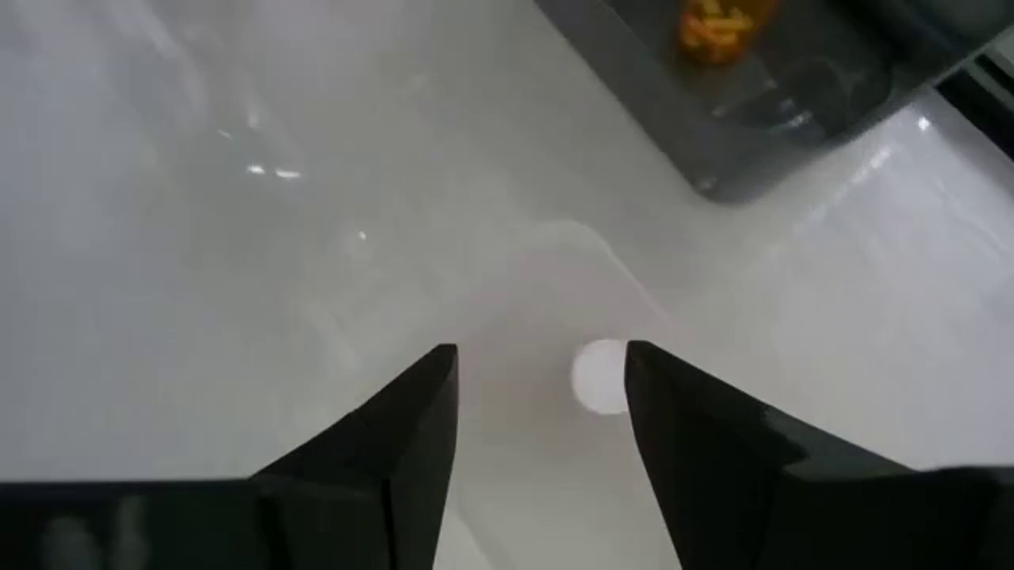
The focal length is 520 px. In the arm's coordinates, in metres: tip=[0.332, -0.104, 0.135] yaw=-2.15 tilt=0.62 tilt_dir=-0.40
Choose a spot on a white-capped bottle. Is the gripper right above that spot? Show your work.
White-capped bottle: at (601, 377)
Where the gripper would land: (564, 394)
Offset right in the image ≈ 0.014 m
Offset up in the image ≈ 0.004 m
Image right, in the arm's axes = (cos(yaw), sin(yaw)) = (cos(-2.15), sin(-2.15)) = (-0.547, -0.837)
Image up, in the arm's axes = (-sin(yaw), cos(yaw)) = (0.837, -0.547)
Move = offset right · image right + offset up · image up = 0.014 · (-0.547, -0.837) + 0.004 · (0.837, -0.547) = (-0.004, -0.014) m
Target = tip + move = (0.332, -0.104) + (-0.004, -0.014) = (0.328, -0.118) m
Distance to move = √((-0.004)² + (-0.014)²) = 0.015 m
Lined up (within 0.02 m)? 0.015 < 0.02, so yes
